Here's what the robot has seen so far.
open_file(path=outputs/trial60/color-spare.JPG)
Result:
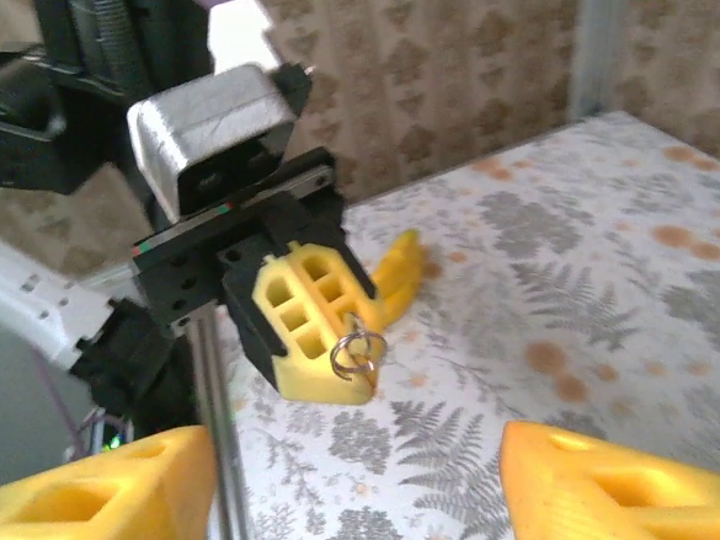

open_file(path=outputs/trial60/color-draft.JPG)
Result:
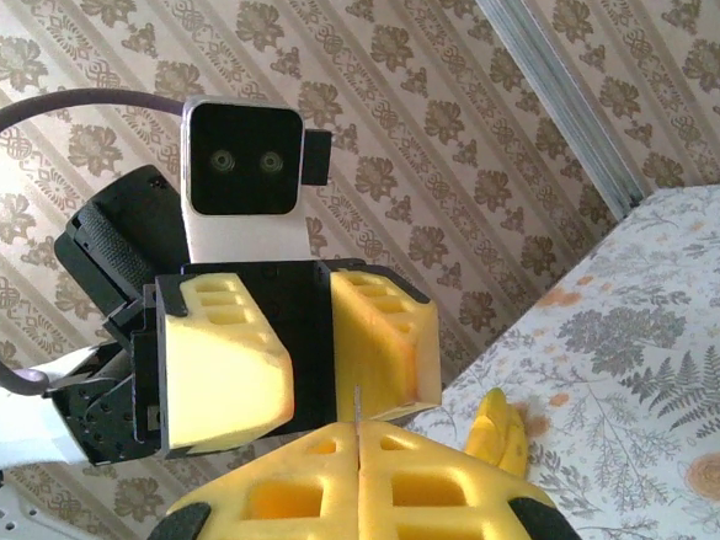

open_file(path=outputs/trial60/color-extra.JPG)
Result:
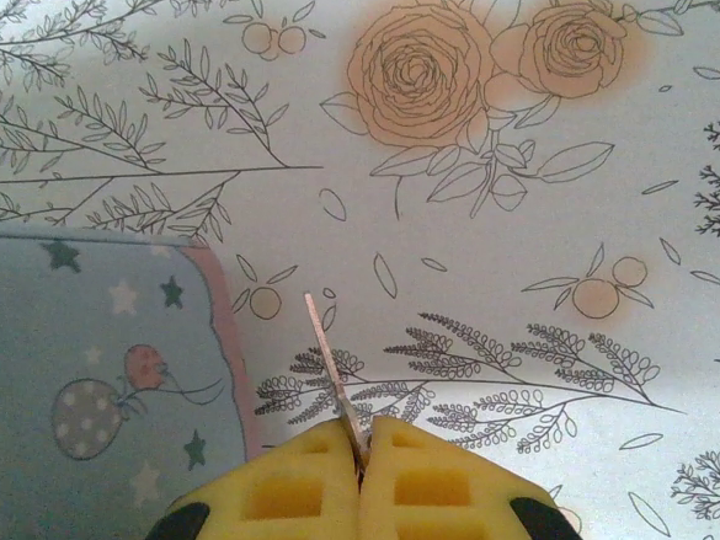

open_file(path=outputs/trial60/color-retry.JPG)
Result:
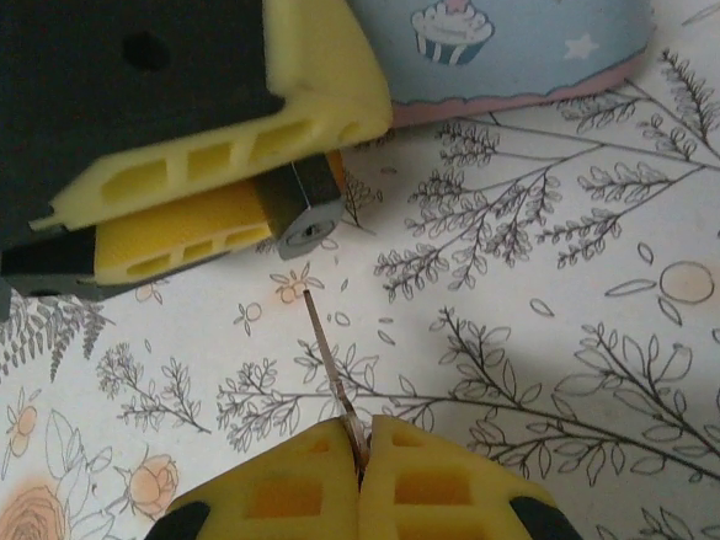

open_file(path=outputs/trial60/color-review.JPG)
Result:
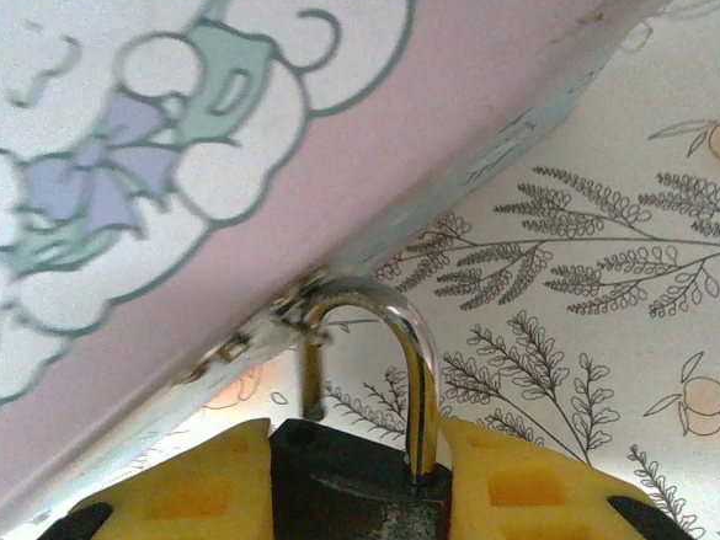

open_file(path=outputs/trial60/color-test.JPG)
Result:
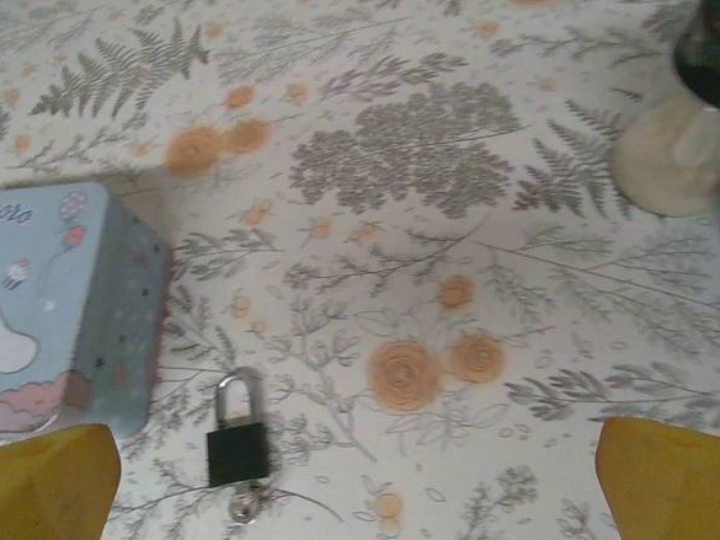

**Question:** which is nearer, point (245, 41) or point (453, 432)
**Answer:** point (453, 432)

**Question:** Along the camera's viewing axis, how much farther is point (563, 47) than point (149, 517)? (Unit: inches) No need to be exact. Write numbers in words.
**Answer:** three inches

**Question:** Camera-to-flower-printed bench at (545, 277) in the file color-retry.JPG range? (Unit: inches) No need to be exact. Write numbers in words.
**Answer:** four inches

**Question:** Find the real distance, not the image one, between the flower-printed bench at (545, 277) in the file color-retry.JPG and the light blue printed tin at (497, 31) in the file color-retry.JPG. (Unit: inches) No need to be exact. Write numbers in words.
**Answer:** two inches

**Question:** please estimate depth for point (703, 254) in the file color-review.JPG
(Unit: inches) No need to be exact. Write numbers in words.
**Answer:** four inches

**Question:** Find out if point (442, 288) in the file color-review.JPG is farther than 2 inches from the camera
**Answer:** yes

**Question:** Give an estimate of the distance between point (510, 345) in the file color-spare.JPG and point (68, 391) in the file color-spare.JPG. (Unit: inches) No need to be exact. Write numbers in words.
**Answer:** twenty-one inches

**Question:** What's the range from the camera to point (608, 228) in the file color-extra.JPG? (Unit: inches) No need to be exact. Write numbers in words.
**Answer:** five inches

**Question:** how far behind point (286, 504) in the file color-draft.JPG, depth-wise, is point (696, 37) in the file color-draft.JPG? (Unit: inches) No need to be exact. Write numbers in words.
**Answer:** nineteen inches

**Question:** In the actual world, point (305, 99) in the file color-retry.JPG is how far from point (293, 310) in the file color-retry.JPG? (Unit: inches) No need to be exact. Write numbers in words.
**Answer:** three inches

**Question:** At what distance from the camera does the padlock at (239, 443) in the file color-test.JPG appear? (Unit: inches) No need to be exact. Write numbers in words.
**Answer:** ten inches

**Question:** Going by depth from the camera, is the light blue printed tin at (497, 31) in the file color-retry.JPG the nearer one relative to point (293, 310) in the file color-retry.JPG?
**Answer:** yes

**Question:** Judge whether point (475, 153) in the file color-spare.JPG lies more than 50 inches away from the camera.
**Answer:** no

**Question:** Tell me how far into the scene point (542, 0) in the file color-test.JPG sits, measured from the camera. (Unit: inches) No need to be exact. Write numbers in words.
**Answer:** fourteen inches

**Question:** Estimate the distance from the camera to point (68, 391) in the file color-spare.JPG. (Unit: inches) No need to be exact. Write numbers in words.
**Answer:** twenty-three inches

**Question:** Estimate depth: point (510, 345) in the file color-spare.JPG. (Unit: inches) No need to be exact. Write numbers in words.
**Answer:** twenty inches

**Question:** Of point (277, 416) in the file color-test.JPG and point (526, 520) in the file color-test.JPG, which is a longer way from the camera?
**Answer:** point (277, 416) in the file color-test.JPG

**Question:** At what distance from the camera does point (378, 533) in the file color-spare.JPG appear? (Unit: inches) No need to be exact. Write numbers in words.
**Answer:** sixteen inches

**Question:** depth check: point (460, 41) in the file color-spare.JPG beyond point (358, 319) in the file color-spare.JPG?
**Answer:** yes

